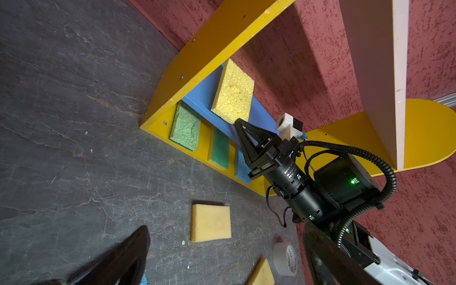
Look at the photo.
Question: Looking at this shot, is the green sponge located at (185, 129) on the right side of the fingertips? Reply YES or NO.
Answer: NO

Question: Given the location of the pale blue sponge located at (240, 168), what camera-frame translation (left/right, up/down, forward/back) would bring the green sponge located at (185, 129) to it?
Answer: right: 14.9 centimetres, down: 11.0 centimetres and forward: 14.1 centimetres

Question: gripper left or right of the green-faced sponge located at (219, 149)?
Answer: right

